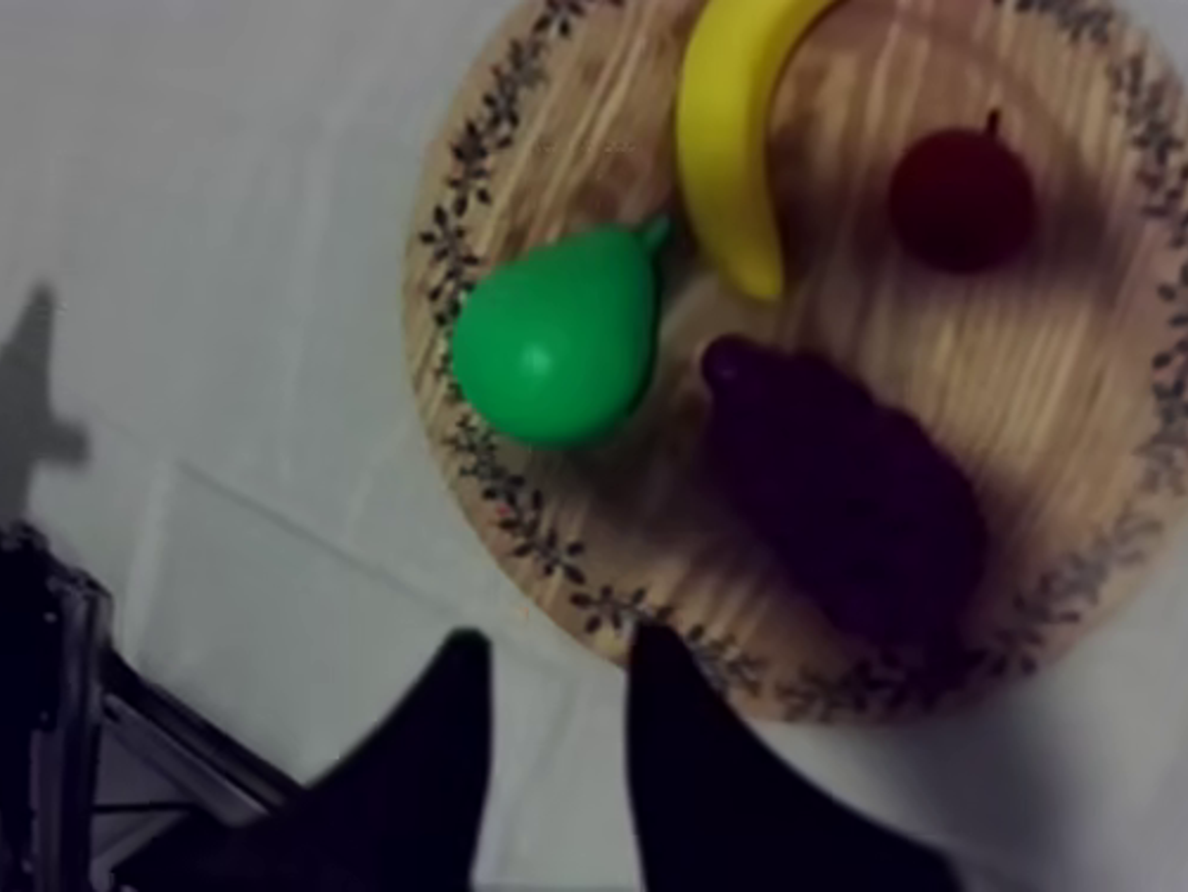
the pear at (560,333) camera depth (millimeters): 291
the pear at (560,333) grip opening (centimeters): 6.7
